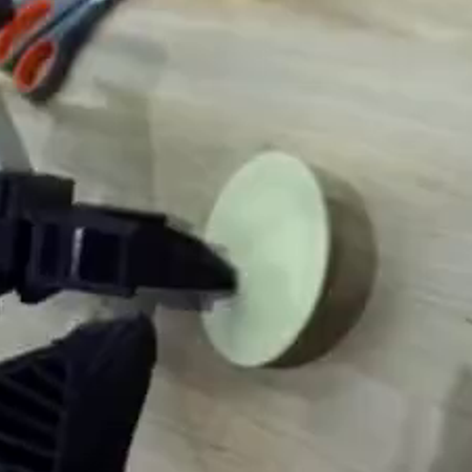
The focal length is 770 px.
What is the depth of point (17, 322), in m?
0.517
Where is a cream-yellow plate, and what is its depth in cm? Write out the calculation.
Pixel: (265, 231)
Edges: (267, 154), (267, 363)
Apparent span = 363 − 154 = 209 px
True span ≈ 11.3 cm
Distance from the camera = focal length × true span / apparent span = 770 × 11.3 / 209 = 41.6 cm
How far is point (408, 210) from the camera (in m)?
0.398
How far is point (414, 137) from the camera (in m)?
0.407
